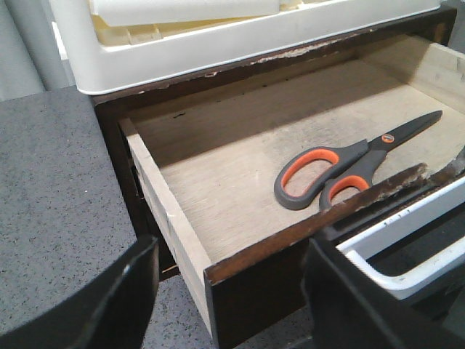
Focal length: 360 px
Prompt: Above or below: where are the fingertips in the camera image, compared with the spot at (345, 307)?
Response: above

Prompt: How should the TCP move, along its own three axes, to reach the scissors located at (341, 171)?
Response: right by 9.6 cm, down by 4.4 cm, forward by 18.5 cm

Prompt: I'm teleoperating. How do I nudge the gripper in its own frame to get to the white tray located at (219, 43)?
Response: left by 0.7 cm, up by 5.9 cm, forward by 17.4 cm

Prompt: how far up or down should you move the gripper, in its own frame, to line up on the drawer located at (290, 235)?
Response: down by 2.2 cm

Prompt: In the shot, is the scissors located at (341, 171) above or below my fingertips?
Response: above

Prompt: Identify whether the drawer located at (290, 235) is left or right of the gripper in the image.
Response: right

